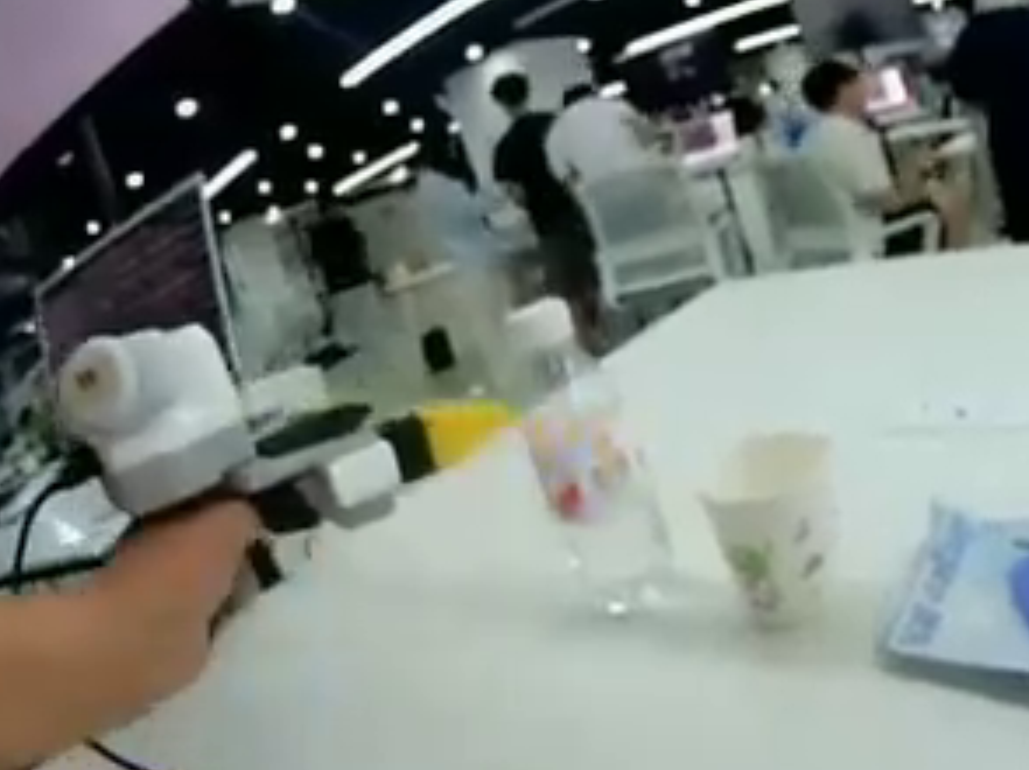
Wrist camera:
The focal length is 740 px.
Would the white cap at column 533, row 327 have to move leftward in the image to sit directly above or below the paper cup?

no

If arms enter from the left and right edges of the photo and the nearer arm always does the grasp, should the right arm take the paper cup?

yes

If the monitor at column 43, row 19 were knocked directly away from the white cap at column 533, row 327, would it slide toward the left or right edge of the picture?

left

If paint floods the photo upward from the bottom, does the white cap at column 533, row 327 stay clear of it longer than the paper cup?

yes

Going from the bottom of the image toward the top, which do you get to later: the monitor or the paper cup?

the monitor

